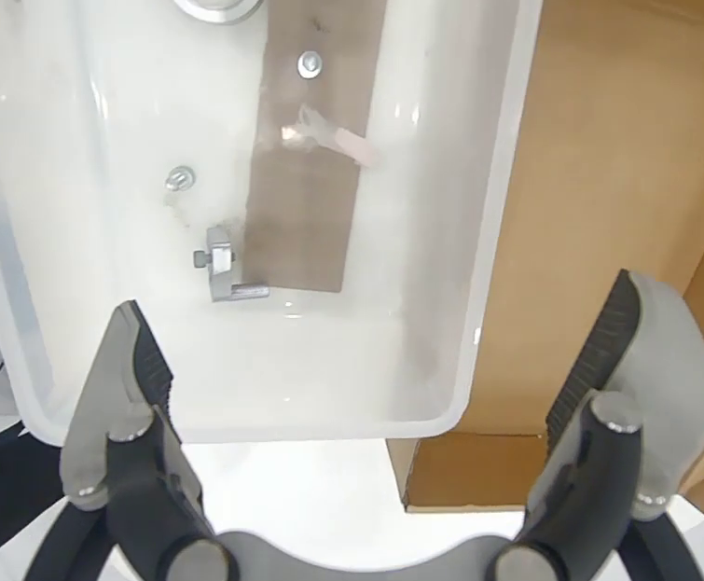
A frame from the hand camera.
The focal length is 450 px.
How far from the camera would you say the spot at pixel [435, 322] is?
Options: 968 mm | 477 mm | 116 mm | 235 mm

235 mm

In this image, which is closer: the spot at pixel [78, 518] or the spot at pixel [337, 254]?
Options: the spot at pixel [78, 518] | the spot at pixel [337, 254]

the spot at pixel [78, 518]

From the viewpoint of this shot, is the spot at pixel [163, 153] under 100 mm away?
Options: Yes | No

No

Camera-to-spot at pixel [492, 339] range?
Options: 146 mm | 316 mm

316 mm

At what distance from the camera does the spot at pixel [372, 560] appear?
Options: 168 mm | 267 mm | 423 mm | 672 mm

423 mm

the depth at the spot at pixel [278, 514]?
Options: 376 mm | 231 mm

376 mm

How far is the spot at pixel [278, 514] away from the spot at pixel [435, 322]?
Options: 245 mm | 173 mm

245 mm

